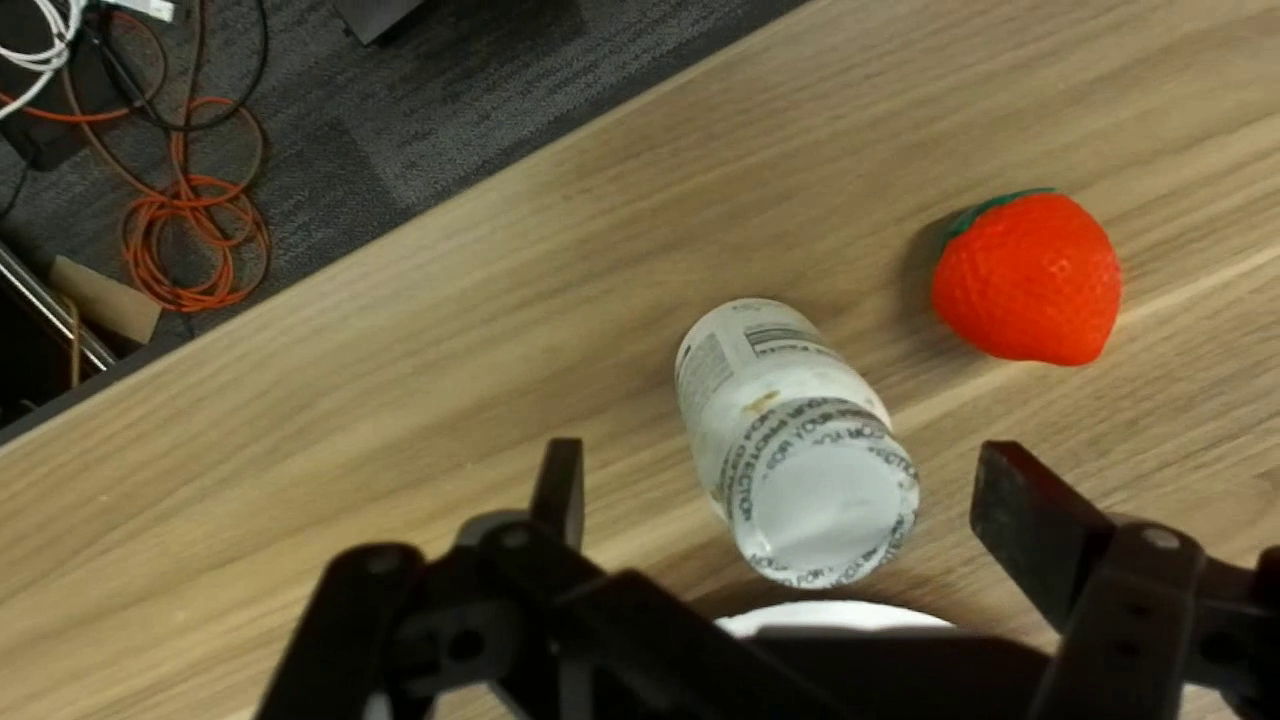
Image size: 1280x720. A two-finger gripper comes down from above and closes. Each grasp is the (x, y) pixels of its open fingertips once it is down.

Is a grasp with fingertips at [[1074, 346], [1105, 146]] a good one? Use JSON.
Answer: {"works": false, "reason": "slips"}

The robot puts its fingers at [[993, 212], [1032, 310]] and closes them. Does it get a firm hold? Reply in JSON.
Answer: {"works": false, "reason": "too_narrow"}

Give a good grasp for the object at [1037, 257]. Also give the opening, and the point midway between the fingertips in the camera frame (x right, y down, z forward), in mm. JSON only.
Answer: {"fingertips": [[1003, 399], [1015, 106]], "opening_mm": 84, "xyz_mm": [102, -28, 205]}

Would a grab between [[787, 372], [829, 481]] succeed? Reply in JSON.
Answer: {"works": false, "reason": "too_narrow"}

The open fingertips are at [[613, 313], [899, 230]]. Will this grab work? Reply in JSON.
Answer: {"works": false, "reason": "misses"}

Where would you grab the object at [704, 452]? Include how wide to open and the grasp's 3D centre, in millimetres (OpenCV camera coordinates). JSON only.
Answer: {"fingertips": [[667, 495], [914, 373]], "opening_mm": 66, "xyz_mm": [35, 17, 177]}

